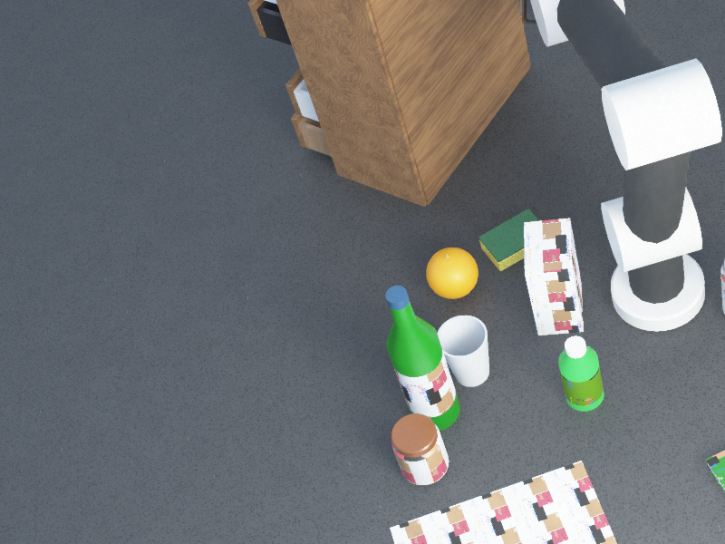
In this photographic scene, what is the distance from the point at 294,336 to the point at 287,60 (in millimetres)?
659

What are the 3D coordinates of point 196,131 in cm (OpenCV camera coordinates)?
(-31.2, -26.3, 272.3)

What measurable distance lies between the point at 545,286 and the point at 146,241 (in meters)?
0.780

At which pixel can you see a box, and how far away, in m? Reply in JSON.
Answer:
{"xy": [553, 276], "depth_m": 2.148}

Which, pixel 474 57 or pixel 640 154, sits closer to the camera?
pixel 640 154

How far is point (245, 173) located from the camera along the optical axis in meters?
2.628

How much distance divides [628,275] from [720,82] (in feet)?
1.586

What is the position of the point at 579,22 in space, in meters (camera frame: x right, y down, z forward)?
(0.300, -0.345, 2.004)

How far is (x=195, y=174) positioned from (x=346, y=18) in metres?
0.586

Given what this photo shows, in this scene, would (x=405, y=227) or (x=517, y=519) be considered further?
(x=405, y=227)

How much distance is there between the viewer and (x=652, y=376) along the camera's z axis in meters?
2.179

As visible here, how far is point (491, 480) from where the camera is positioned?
2132 mm

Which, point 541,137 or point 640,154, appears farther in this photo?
point 541,137

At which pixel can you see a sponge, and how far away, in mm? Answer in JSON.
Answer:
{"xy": [507, 240], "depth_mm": 2360}

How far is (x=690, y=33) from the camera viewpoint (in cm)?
259.5

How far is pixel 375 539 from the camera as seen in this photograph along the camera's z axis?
211.5 centimetres

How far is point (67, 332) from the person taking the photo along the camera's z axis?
2.490 meters

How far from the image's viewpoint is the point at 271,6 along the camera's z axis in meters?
2.372

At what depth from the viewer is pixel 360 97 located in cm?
233.2
